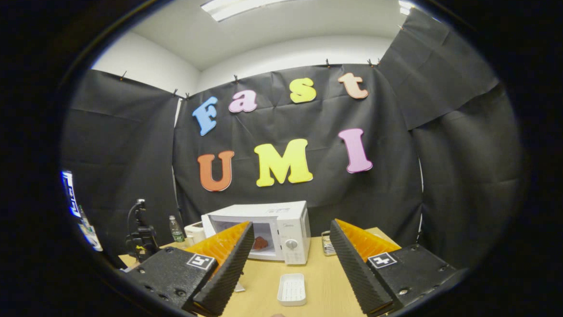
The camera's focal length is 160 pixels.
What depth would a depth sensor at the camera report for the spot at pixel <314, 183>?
0.898 m

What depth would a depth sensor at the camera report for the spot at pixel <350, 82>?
0.949 m

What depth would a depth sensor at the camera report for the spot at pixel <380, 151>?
0.820 m

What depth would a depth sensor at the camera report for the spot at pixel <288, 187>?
0.935 m

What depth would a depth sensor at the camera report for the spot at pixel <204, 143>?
1.096 m

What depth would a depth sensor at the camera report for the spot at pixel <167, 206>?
0.852 m

